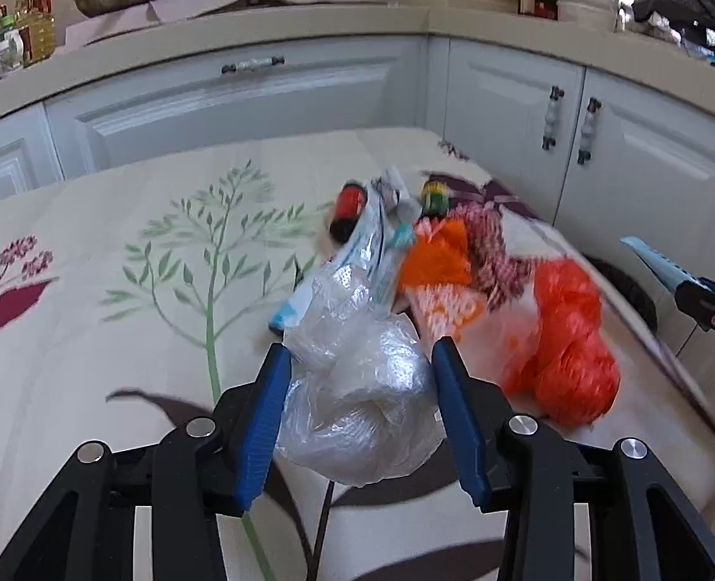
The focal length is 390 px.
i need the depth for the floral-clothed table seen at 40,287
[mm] Somewhere near 240 mm.
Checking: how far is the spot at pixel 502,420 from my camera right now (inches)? Its depth is about 3.2 in.
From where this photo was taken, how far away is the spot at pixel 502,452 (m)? About 0.074 m.
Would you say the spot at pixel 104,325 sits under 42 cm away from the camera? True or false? true
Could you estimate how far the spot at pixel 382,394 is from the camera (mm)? Its depth is about 110 mm.
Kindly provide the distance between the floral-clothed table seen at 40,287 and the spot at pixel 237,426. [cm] Somewhere around 28.5 cm.
